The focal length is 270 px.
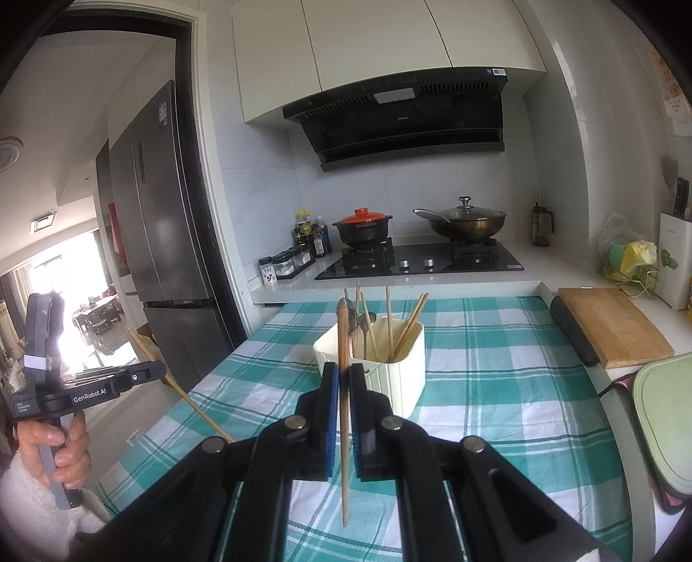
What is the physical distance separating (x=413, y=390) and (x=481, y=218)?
675 millimetres

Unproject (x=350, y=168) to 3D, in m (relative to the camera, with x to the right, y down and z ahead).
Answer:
(0.043, -0.670, 1.246)

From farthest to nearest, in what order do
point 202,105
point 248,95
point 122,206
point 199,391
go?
point 122,206
point 248,95
point 202,105
point 199,391

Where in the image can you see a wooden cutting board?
(613,324)

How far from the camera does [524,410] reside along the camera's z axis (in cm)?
33.3

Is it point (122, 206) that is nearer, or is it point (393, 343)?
point (393, 343)

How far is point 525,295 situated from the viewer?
0.656 meters

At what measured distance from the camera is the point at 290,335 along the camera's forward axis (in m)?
0.752

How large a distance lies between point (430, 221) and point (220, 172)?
0.814 meters

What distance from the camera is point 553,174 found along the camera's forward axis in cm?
74.4

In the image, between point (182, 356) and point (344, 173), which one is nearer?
point (344, 173)

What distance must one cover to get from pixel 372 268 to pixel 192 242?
73.9 centimetres

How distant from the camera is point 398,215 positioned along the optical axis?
1.267 meters

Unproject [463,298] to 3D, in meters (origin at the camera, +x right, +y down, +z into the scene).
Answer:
(0.361, -0.001, 0.732)

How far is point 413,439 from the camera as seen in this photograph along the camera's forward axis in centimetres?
7.1

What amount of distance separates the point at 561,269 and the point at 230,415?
40.37 inches

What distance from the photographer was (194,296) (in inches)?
42.67

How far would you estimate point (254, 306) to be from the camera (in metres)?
1.035
